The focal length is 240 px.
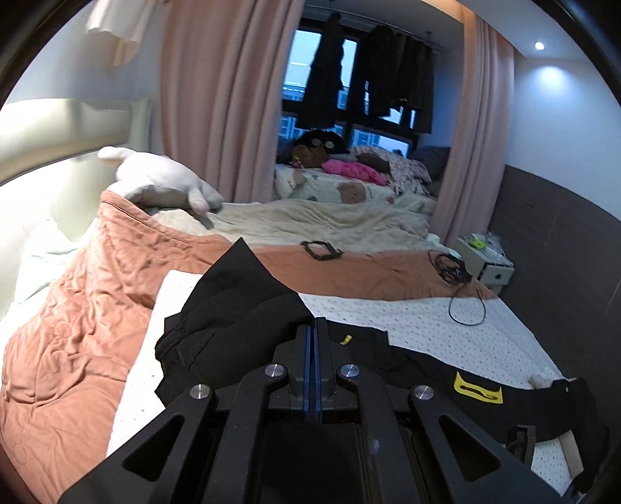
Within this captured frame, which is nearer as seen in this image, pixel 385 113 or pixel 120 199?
pixel 120 199

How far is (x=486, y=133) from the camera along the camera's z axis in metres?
1.117

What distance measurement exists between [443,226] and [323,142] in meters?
1.108

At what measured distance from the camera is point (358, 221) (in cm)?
105.7

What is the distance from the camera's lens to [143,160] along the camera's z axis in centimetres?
60.2

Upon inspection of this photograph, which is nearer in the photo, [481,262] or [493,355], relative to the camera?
[493,355]

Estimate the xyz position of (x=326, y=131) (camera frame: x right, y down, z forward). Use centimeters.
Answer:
(14.8, -105.0, 170.6)

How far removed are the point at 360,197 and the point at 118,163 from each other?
1265 mm

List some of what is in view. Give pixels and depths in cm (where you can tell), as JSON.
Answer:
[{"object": "black jacket", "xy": [233, 310]}, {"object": "nightstand", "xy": [485, 264], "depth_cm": 124.5}, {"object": "orange quilt", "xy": [78, 310]}, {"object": "bed", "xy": [446, 322], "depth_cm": 63.5}, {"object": "dark window", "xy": [307, 70]}, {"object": "plush toy", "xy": [163, 182], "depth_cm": 63.7}]

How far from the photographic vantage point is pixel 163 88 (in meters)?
0.819

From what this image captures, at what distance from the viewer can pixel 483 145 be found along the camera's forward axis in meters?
1.165

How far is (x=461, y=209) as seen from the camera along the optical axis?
4.569 ft

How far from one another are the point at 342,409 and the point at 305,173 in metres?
1.411

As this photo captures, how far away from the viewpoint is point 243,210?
983 millimetres

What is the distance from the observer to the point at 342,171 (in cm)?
147.1

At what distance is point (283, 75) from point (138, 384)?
4.419ft

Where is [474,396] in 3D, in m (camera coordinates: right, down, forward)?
(0.396, 0.320, 0.394)
